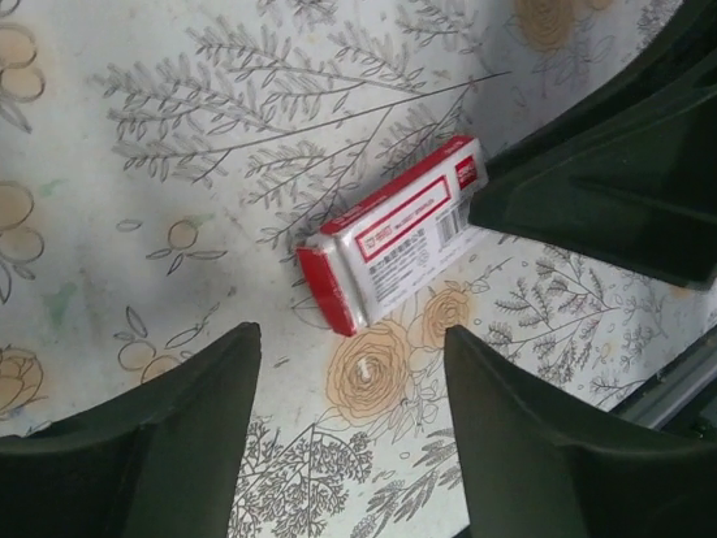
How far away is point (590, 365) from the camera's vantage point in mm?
288

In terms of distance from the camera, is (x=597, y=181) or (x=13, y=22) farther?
(x=597, y=181)

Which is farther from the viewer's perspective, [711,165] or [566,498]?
[711,165]

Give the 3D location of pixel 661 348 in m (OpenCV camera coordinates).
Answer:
(0.206, 0.054, 0.338)

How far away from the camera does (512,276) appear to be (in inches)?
9.14

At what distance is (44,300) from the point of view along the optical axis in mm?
128

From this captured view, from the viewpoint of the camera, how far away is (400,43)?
175mm

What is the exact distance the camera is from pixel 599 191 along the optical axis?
0.165m

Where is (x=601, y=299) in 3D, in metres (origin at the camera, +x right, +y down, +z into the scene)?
(0.137, 0.017, 0.282)

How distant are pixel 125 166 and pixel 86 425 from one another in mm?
78

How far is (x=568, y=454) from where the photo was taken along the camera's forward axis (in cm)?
6.1

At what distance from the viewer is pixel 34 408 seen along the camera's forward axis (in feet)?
0.429

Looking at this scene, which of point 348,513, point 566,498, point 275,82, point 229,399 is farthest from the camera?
point 348,513

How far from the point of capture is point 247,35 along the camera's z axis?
0.145 metres

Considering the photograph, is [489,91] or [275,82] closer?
[275,82]

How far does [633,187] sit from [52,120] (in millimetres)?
168

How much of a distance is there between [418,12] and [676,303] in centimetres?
27.7

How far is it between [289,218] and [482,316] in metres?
0.106

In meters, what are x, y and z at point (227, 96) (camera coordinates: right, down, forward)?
(-0.038, -0.049, 0.145)

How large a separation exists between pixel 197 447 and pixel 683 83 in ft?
0.540

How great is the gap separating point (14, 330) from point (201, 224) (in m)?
0.054

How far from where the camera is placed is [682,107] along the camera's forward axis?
14.5cm

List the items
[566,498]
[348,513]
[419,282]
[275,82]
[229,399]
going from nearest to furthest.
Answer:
1. [566,498]
2. [229,399]
3. [275,82]
4. [419,282]
5. [348,513]
